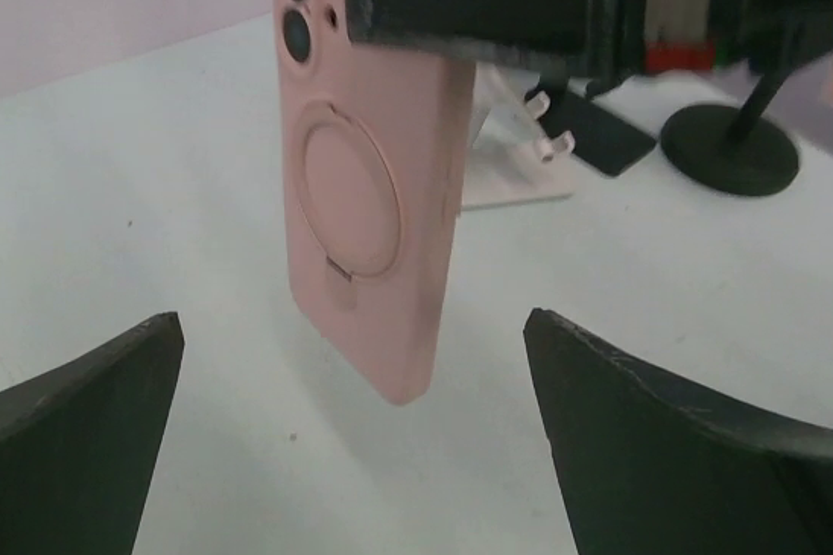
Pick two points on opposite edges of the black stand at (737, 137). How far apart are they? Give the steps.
Real size ≈ 11.0 cm
Opposite edges: (661, 146), (785, 132)
Size in pixels = √((785 − 661)² + (146 − 132)²) = 125 px
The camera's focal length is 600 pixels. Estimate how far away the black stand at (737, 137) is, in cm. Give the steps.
Depth = focal length × real size ÷ size in pixels = 600 × 11.0 ÷ 125 = 52.8 cm
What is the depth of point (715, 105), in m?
0.538
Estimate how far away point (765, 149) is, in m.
0.500
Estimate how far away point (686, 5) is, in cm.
7.2
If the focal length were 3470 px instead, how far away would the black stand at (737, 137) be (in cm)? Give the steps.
Depth = focal length × real size ÷ size in pixels = 3470 × 11.0 ÷ 125 = 305.4 cm
